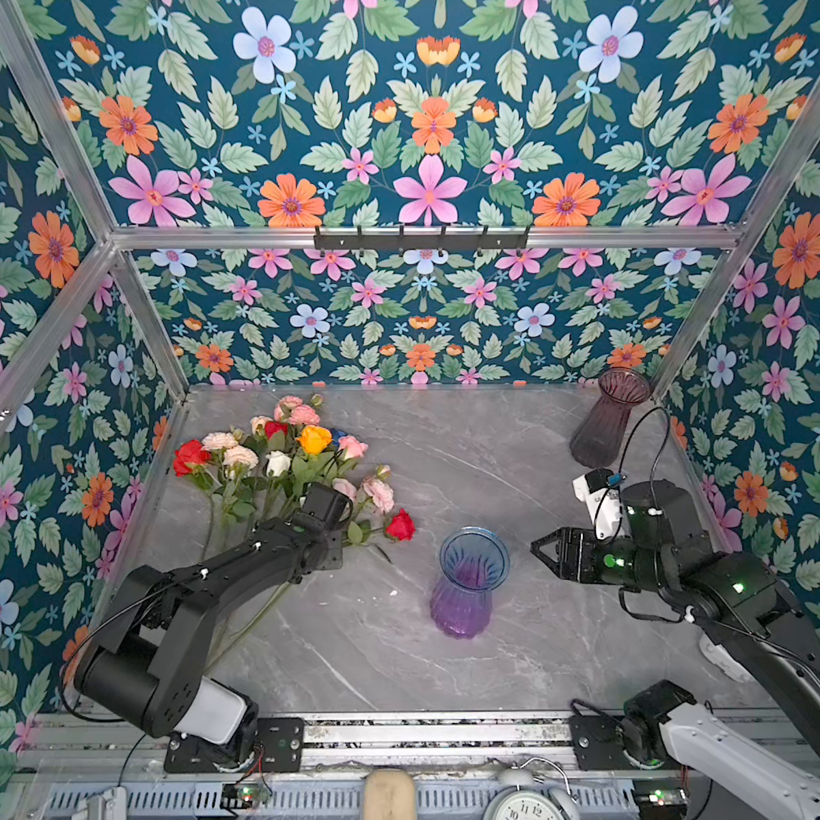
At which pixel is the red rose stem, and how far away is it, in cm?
(400, 527), 94.5 cm
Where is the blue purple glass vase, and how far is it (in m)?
(475, 561), 0.770 m
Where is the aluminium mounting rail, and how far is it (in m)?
(512, 744), 0.760 m
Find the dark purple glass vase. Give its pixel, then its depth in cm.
(597, 441), 106.2 cm
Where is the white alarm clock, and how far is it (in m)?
(540, 780), 0.702 m
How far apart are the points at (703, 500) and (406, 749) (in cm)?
79.9
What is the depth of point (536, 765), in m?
0.737
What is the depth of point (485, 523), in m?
1.001
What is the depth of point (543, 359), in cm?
120.1
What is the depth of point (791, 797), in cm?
49.4
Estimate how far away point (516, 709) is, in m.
0.789
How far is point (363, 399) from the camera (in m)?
1.205
